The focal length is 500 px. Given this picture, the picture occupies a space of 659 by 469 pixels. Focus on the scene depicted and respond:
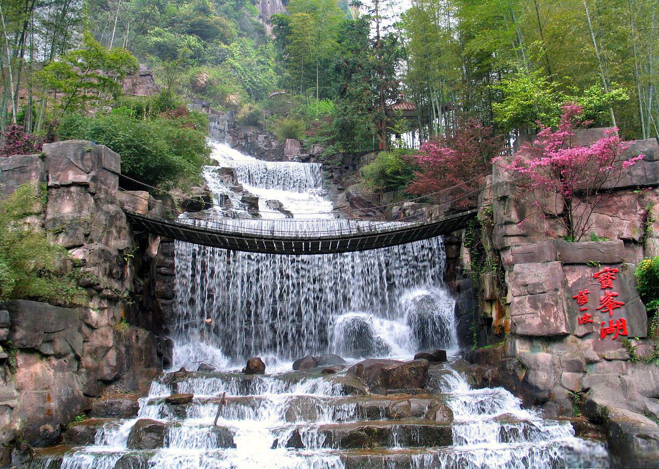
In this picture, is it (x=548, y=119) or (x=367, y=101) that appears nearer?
(x=548, y=119)

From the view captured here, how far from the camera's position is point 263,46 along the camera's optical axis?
3812 cm

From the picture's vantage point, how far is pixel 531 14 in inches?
528

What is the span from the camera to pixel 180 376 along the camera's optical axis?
33.6 ft

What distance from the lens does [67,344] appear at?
8.84m

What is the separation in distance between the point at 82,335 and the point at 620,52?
553 inches

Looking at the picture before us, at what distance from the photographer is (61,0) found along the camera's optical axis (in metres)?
13.9

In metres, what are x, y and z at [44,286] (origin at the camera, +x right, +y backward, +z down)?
(-4.83, -8.45, 0.89)

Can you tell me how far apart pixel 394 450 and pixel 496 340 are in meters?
4.40

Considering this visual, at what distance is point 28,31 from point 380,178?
11740 mm

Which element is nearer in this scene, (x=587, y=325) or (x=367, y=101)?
(x=587, y=325)

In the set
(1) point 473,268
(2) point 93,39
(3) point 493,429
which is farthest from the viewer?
(2) point 93,39

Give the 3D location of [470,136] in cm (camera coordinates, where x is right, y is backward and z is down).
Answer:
(402, -1423, -281)

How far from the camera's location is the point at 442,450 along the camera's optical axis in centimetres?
739

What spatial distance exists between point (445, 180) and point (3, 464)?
11478 mm

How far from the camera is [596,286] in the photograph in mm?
9141

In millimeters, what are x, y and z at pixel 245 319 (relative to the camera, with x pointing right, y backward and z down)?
(-2393, -14234, 2416)

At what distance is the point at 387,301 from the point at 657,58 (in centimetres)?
892

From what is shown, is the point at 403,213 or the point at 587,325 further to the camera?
the point at 403,213

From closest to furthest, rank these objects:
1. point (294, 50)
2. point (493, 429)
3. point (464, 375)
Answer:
1. point (493, 429)
2. point (464, 375)
3. point (294, 50)

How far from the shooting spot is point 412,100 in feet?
68.4

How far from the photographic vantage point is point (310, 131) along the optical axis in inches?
992

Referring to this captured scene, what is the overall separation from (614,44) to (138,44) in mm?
27443
